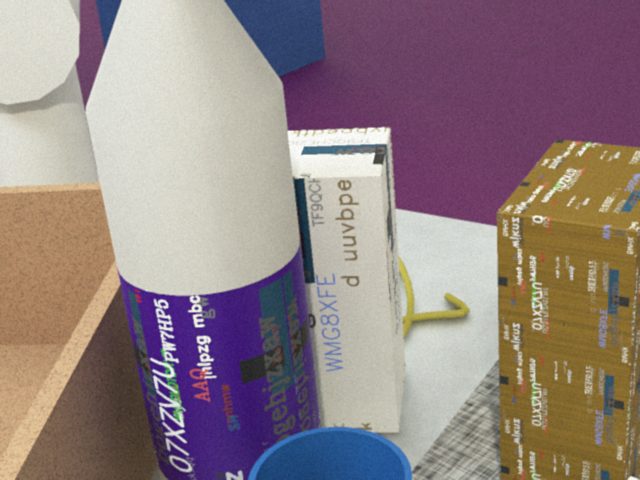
Could you estimate how far the surface at (x=46, y=325) is from the camera in cm? Round it. Leave out the unit.
Answer: 72
Give me the range from the camera to the surface at (x=130, y=218). Give it in cm. Round it. Leave out the unit.
Answer: 45
Is it more than 30 cm from the camera to the surface at (x=296, y=314)? (yes/no)
Answer: yes
Which is nearest the camera out of the surface at (x=75, y=168) and the surface at (x=390, y=61)?
Answer: surface at (x=75, y=168)
